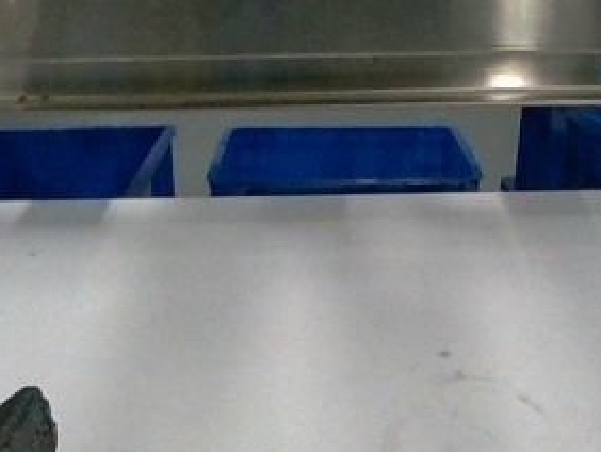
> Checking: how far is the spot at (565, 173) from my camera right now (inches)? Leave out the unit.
36.1
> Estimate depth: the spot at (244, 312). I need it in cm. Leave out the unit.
48.3
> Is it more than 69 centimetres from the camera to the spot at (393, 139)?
yes
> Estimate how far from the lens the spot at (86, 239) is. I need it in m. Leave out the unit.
0.555
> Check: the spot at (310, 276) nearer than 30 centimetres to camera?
no
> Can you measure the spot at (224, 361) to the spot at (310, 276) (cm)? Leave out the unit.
8.9
